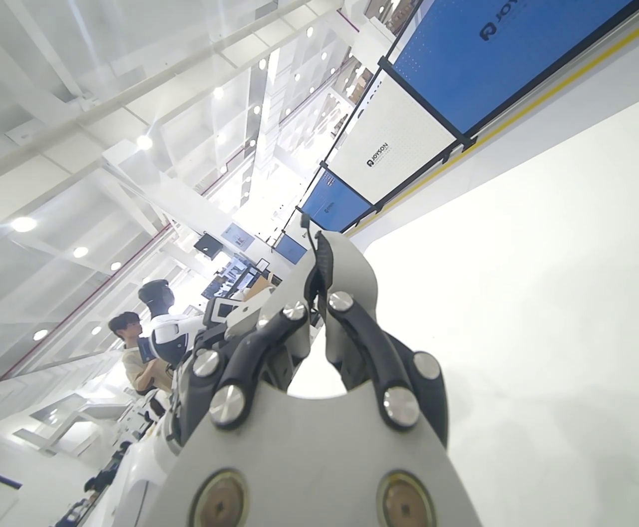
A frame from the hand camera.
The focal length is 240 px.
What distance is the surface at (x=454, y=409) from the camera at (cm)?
22.1 centimeters
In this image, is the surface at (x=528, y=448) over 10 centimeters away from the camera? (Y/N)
Y
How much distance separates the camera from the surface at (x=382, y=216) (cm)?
296.2 centimeters
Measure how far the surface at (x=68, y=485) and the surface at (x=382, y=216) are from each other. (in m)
7.887 meters
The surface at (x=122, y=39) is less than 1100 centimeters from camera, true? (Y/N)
Y
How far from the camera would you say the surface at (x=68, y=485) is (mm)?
4295 millimeters
